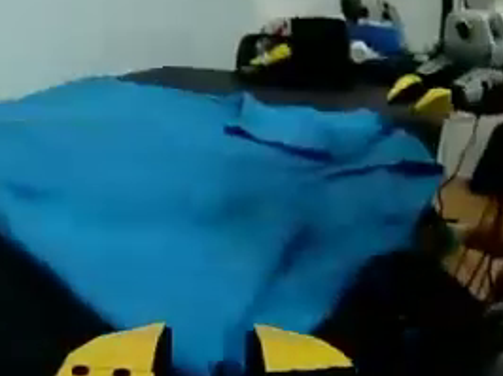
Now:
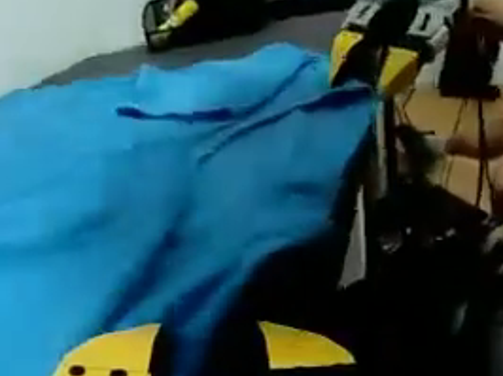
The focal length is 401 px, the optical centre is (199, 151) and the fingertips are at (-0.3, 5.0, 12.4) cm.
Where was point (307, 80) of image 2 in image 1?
[389, 146]
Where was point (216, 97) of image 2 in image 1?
[313, 139]
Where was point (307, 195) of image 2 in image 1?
[396, 228]
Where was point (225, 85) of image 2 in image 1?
[320, 132]
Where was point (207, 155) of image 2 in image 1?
[306, 185]
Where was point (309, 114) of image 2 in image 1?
[391, 174]
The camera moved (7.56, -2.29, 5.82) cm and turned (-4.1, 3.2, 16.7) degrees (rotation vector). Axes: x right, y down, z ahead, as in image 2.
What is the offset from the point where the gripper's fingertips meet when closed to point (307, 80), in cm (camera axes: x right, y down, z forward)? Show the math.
Match in image 1: (389, 146)
Lens distortion: too large to triangulate
Depth by eye ≈ 33.6 cm
Right of the camera ≈ 9.3 cm
Down from the camera ≈ -6.2 cm
From the fingertips = (right, down, depth) − fingertips = (9.3, -6.2, 33.6) − (-0.3, 5.0, 12.4) = (9.6, -11.2, 21.2) cm
Between the fingers? no
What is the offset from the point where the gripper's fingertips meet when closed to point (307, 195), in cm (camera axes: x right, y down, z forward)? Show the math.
Match in image 1: (396, 228)
Lens distortion: too large to triangulate
Depth by eye ≈ 17.7 cm
Right of the camera = (x − centre x) × depth ÷ focal length = (307 − 199) × 17.7 ÷ 401 = 4.8 cm
Down from the camera = (y − centre y) × depth ÷ focal length = (195 − 151) × 17.7 ÷ 401 = 1.9 cm
From the fingertips = (right, down, depth) − fingertips = (4.8, 1.9, 17.7) − (-0.3, 5.0, 12.4) = (5.1, -3.1, 5.3) cm
Between the fingers? no
